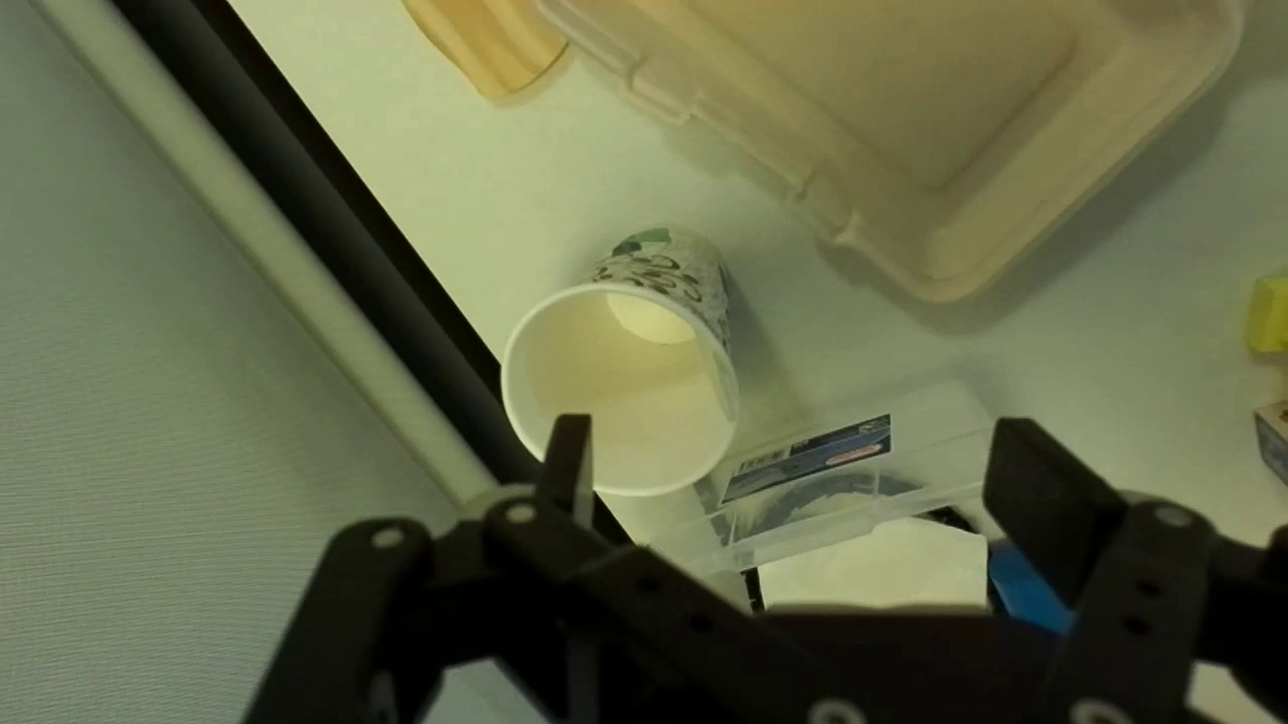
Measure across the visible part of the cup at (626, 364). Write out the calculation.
Actual size ≈ 8.7 cm
Edges: (502, 378), (729, 353)
Size in the image = √((729 − 502)² + (378 − 353)²) = 228 px
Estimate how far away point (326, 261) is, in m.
0.431
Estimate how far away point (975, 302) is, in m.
0.346
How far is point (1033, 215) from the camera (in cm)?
29.6
